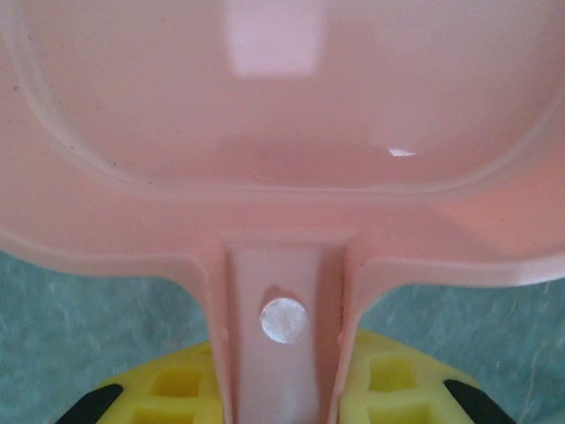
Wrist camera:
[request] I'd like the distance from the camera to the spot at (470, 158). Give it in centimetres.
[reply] about 7.8 centimetres
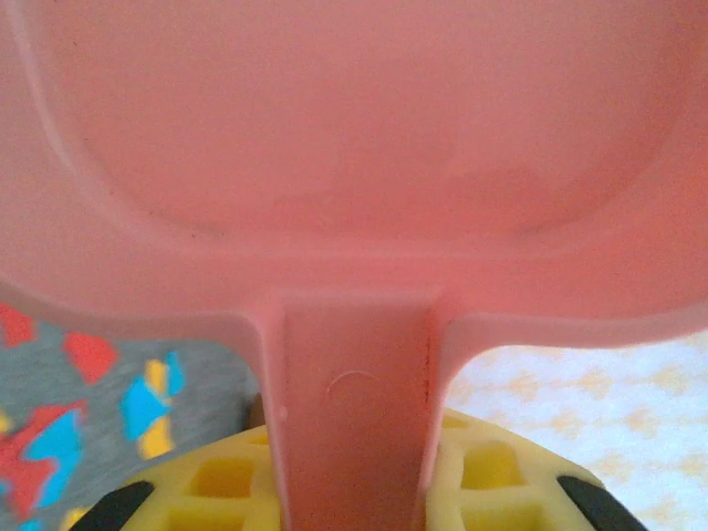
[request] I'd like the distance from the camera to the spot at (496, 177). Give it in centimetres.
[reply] about 8.0 centimetres
